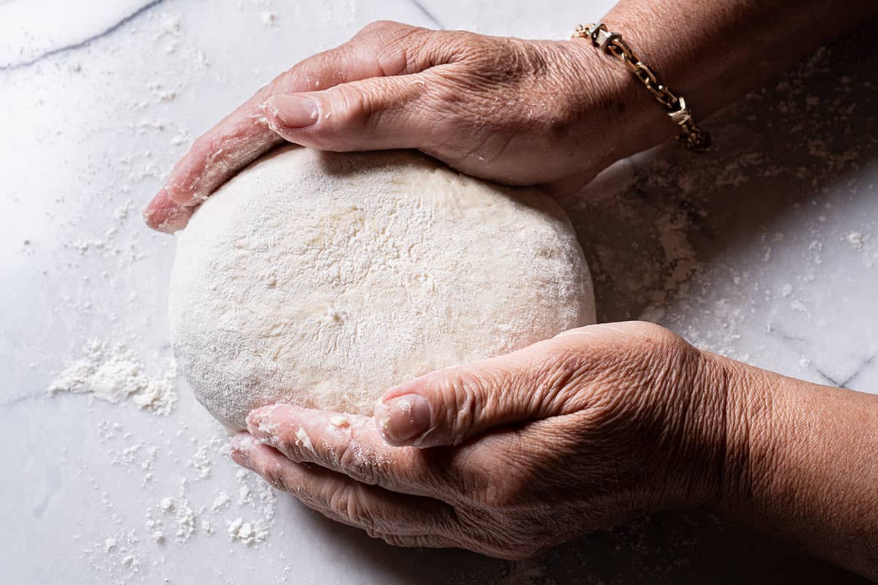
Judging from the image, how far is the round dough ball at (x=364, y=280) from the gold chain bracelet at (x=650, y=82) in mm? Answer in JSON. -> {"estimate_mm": 137}
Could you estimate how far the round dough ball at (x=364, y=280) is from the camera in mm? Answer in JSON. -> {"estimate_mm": 362}
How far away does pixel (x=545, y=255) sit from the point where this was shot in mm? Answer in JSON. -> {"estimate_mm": 373}
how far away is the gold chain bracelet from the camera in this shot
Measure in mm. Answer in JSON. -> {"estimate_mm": 398}
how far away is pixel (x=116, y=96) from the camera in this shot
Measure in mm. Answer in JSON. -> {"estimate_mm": 454}
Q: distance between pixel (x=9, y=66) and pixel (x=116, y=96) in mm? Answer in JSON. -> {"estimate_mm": 49}
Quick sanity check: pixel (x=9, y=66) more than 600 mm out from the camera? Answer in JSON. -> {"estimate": false}
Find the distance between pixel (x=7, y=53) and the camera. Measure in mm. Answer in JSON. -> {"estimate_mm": 456}
